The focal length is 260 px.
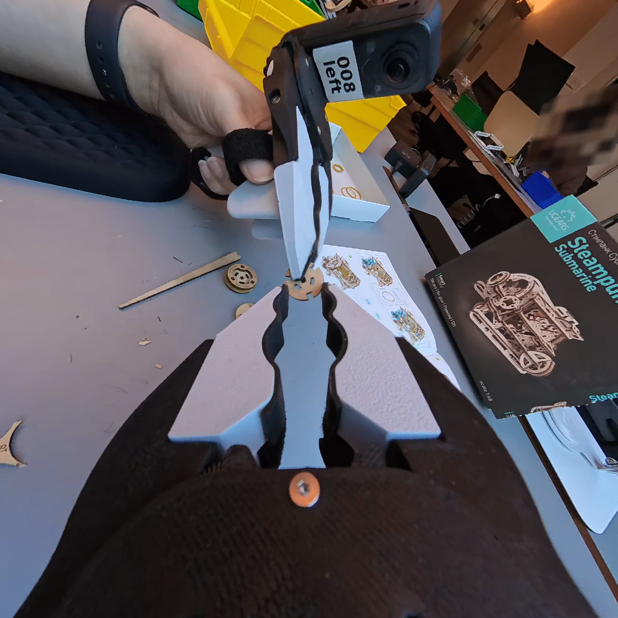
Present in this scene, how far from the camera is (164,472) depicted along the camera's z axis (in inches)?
2.22

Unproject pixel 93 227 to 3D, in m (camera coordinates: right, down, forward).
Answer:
(-0.159, -0.060, 0.191)

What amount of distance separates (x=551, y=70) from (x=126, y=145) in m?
2.079

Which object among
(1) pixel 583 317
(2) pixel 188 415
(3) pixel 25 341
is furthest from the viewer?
(1) pixel 583 317

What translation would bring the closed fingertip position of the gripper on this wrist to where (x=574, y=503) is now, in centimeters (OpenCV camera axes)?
(30.5, 23.6, 14.4)

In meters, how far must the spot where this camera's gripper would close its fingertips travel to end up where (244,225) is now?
0.150

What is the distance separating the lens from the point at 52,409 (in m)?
0.135

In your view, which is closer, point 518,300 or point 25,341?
point 25,341

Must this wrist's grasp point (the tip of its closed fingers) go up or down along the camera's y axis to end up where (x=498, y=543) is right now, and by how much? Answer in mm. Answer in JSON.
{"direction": "down", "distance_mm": 52}

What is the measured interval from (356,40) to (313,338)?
0.212 m

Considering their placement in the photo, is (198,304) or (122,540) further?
(198,304)

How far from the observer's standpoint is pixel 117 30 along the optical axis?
17.4 centimetres

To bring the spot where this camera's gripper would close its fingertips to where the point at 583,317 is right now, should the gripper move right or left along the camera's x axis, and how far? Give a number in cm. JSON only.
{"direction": "right", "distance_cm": 27.3}

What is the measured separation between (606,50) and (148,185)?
5.685 m

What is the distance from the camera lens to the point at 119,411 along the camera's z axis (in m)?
0.147

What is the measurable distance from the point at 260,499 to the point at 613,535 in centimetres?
51.2

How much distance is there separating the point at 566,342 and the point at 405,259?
0.208 metres

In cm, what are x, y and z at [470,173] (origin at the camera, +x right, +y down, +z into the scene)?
(103.7, -86.9, 166.9)

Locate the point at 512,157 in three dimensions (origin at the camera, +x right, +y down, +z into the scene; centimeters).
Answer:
(132.8, -99.2, 169.5)

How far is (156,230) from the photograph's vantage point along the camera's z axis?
21.5 centimetres

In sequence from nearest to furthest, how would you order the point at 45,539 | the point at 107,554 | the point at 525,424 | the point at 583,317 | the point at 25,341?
the point at 107,554 → the point at 45,539 → the point at 25,341 → the point at 583,317 → the point at 525,424

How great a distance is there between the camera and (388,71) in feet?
0.573

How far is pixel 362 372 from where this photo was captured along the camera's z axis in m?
0.081

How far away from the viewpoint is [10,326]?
14.2 centimetres

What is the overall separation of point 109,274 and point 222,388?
161 millimetres

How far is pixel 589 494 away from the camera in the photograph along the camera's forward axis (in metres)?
0.322

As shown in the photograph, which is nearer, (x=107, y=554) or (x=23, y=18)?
(x=107, y=554)
